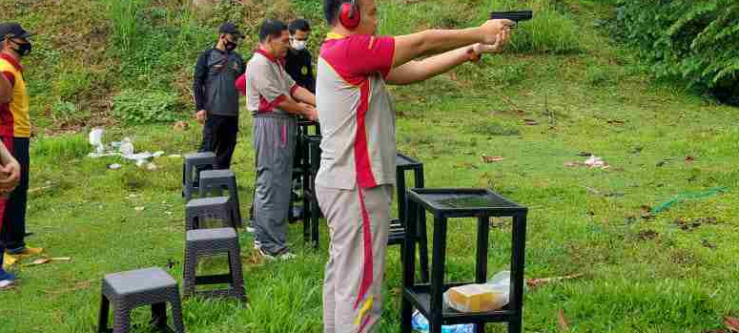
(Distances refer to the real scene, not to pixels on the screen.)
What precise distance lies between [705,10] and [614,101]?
2028mm

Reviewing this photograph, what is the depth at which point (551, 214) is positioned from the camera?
21.4 ft

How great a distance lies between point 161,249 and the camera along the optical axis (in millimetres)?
5925

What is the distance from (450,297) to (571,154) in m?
6.20

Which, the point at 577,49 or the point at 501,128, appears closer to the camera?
the point at 501,128

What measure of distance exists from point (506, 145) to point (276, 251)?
5134 millimetres

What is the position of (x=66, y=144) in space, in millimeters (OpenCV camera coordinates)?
(-3994, -287, 9368)

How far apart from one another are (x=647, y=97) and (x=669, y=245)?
27.2ft

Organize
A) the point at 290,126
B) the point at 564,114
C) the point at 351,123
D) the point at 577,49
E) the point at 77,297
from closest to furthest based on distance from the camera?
the point at 351,123 < the point at 77,297 < the point at 290,126 < the point at 564,114 < the point at 577,49

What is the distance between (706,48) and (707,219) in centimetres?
780

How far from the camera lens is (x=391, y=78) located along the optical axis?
3.49m

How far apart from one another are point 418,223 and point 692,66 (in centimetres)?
1063

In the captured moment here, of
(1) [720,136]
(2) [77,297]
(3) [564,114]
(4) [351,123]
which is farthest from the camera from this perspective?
(3) [564,114]

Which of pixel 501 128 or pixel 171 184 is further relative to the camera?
pixel 501 128

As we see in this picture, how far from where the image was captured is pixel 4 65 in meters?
5.18

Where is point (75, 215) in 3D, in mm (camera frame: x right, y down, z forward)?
(-2978, 495, 7237)

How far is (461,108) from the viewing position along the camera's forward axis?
1247 cm

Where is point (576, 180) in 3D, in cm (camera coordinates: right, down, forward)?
(217, 15, 786)

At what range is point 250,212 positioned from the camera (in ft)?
22.4

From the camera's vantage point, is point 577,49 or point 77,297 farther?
point 577,49

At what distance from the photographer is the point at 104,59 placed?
1315cm

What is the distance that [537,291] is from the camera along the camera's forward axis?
181 inches

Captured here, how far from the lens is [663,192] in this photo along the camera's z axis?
24.0 feet
